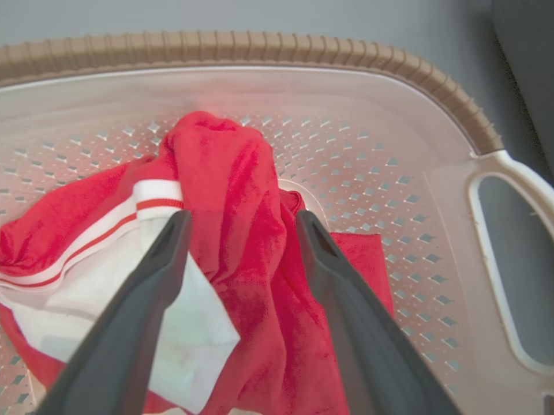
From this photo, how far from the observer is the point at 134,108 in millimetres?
119

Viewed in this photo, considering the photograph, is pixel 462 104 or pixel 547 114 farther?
pixel 547 114

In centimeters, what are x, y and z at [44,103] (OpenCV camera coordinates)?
(-9.0, -4.1, 9.9)

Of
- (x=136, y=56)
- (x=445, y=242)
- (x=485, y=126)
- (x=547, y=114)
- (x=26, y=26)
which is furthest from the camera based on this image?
(x=547, y=114)

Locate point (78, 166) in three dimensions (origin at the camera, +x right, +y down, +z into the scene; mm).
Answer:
(-109, -23, 144)

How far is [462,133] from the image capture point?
0.128 metres

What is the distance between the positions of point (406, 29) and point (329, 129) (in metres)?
0.312

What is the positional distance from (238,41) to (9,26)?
0.930 feet

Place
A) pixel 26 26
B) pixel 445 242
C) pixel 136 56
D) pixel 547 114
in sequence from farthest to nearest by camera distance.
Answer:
pixel 547 114 > pixel 26 26 > pixel 445 242 > pixel 136 56

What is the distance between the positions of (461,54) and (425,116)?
0.342m

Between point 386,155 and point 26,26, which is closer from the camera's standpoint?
point 386,155

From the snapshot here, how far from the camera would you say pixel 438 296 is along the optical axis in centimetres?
15.8

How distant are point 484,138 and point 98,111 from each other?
0.541ft

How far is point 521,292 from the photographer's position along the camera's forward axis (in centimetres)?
33.8

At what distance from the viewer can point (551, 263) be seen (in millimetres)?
353

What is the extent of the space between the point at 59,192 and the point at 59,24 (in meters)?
0.207

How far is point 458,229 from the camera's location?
14.3 cm

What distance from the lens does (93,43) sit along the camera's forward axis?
0.086 metres

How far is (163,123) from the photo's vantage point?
13.4cm

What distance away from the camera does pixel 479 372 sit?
5.57 inches

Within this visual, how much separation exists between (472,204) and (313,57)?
3.91 inches

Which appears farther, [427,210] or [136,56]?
[427,210]

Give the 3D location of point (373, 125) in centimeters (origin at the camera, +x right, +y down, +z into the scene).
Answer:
(5.1, -4.3, 15.1)
